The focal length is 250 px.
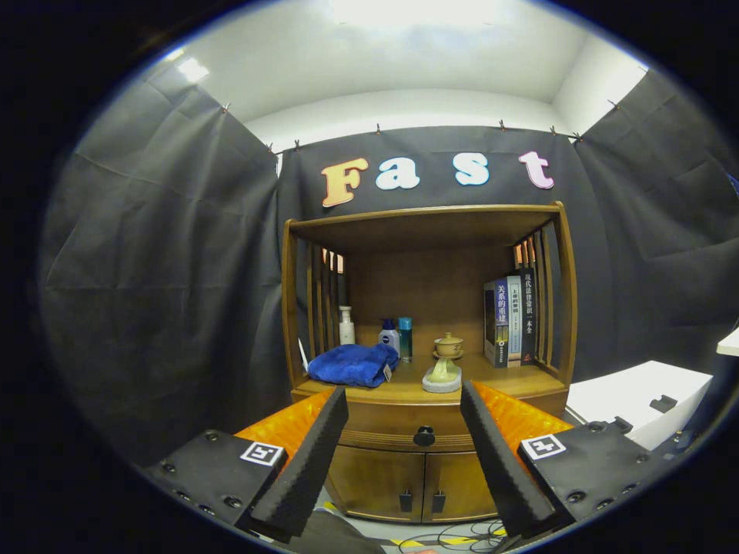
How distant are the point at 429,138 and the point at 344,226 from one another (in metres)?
1.486

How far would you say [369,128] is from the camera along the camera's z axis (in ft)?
5.630

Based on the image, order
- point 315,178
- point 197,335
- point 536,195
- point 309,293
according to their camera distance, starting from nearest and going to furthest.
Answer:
point 309,293, point 197,335, point 536,195, point 315,178

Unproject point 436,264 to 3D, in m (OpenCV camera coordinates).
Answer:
(0.216, -0.049, 0.802)

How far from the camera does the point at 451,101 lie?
5.428 ft

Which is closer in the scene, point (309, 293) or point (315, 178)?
point (309, 293)

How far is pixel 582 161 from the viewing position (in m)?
1.261

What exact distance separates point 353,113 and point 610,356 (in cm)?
296.0

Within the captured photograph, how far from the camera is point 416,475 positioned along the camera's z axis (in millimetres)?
364

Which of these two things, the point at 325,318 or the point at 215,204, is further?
the point at 215,204

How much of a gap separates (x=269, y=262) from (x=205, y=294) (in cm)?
54.6

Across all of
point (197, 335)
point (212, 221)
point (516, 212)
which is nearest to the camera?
point (516, 212)

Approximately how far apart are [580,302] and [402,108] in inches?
86.86

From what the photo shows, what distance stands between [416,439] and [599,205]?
6.478 ft

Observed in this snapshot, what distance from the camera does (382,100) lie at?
1.798 meters

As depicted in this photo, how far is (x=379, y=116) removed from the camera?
173.9cm

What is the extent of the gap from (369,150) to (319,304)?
148.2 centimetres

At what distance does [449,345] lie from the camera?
664 millimetres

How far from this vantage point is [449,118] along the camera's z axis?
1.605m

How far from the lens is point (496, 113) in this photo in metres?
1.536

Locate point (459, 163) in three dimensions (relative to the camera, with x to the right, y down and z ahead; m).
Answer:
(0.558, -0.865, 1.422)

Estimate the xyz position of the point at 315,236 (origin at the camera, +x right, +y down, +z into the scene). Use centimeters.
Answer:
(-13.4, -11.4, 60.8)

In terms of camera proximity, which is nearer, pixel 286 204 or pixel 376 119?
pixel 286 204
